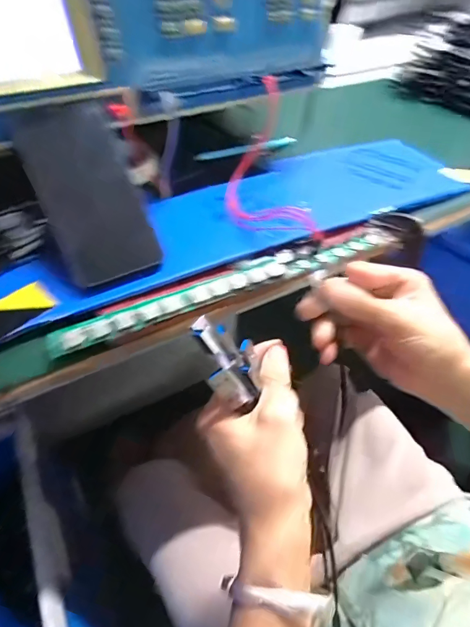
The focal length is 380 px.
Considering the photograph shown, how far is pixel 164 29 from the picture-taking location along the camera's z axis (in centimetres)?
34.6

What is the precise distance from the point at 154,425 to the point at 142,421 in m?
0.032

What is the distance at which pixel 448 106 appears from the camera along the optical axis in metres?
0.627

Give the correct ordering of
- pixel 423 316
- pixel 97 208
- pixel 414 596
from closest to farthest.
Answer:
pixel 423 316
pixel 414 596
pixel 97 208

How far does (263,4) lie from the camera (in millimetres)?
373

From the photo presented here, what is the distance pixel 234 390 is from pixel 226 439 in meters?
0.028

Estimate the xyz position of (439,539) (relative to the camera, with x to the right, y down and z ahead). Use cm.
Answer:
(20.1, 22.2, 37.4)

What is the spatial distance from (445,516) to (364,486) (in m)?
0.088

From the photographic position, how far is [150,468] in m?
0.583

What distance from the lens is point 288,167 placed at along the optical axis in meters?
0.468

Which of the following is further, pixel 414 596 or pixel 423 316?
pixel 414 596

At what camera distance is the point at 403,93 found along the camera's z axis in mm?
677

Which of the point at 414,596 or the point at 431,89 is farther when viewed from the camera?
the point at 431,89

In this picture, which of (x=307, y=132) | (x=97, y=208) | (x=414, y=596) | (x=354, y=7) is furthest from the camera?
(x=354, y=7)

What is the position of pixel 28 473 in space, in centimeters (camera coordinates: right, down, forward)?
(-25.8, 20.0, 47.5)

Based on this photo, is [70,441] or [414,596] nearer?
[414,596]

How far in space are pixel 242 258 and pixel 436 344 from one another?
17.3cm

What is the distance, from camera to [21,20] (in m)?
0.354

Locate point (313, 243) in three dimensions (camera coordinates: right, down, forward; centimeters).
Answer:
(7.5, -6.7, 36.0)

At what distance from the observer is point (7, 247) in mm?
335

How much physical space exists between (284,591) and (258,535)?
0.027 meters

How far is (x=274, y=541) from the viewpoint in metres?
0.198

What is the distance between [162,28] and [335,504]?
1.793 feet
